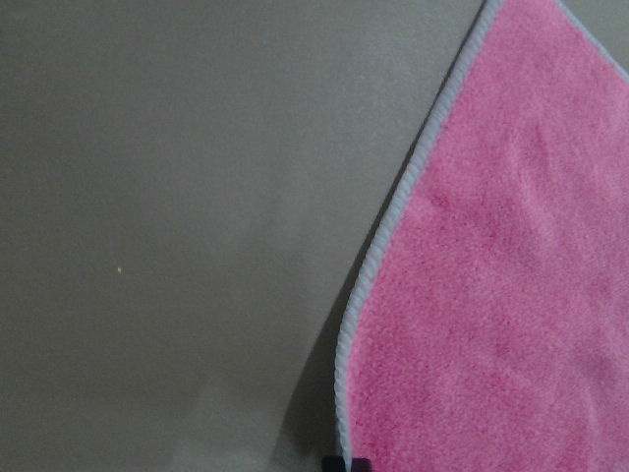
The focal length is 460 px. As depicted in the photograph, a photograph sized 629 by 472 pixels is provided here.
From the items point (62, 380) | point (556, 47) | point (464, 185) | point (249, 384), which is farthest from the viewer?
point (556, 47)

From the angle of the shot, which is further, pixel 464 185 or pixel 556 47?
pixel 556 47

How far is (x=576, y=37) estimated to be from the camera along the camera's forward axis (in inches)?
8.70

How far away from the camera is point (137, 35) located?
0.144 meters

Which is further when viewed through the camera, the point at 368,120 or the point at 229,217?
the point at 368,120

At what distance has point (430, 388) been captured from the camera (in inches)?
7.21

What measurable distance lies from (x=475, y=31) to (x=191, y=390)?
0.183 m

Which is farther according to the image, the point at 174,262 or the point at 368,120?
the point at 368,120

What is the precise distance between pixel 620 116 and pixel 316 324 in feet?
0.638

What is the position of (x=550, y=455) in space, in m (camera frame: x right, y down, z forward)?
(0.109, 0.100, 0.209)

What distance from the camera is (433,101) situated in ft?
0.625

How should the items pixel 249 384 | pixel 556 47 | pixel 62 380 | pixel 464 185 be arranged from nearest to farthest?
pixel 62 380
pixel 249 384
pixel 464 185
pixel 556 47

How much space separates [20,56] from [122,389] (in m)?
0.104

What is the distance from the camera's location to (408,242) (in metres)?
0.182

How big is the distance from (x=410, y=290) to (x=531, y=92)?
0.110 metres

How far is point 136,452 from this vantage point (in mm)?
144

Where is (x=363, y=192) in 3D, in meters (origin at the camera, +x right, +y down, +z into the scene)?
(0.019, -0.018, 0.176)

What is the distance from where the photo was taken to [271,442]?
0.161 m

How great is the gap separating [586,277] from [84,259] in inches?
8.58

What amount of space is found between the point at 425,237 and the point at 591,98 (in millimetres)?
121

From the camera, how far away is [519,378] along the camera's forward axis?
0.203 metres

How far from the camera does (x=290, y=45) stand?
16.4 cm

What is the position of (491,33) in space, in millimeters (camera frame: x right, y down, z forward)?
(78, -90, 200)
